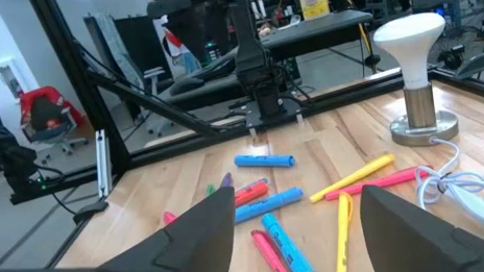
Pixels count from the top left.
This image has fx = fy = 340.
[INFO] forward gap from the jaw tips along the tool axis to the yellow marker at (386,159): 33 cm.
[INFO] forward gap from the jaw tips along the tool axis to the red-pink marker at (404,175): 28 cm.
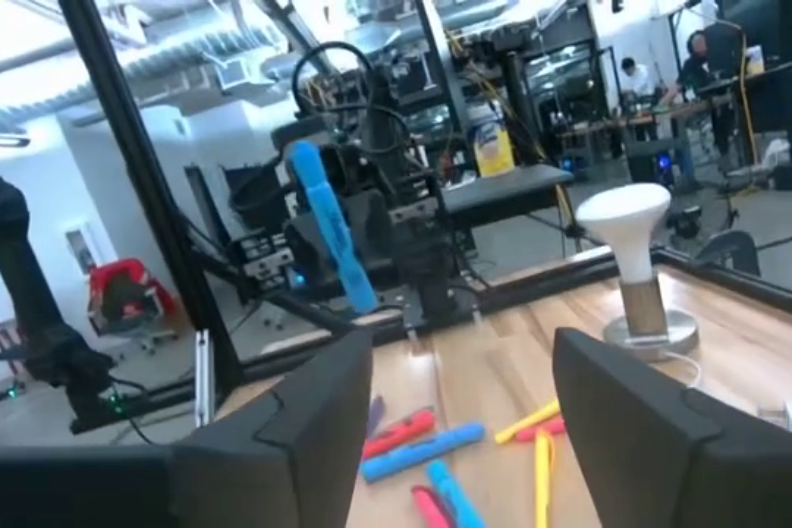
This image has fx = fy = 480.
[INFO] forward gap from the jaw tips along the tool axis to the blue marker at (305,154): 22 cm.
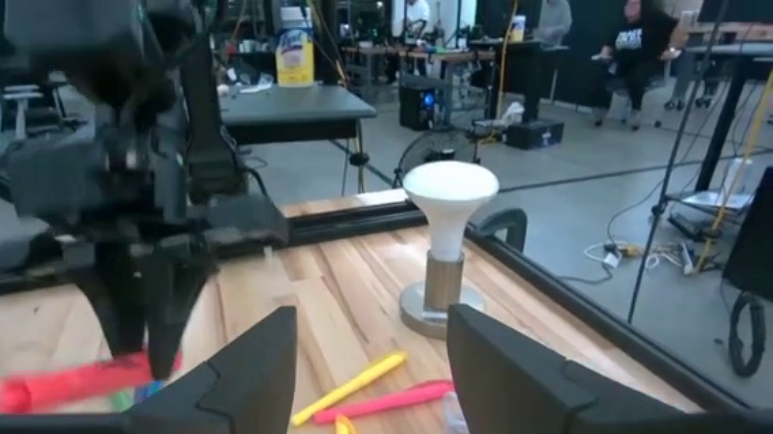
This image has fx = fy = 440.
[INFO] forward gap from the jaw tips along the tool axis to the red marker at (36,392): 5 cm.
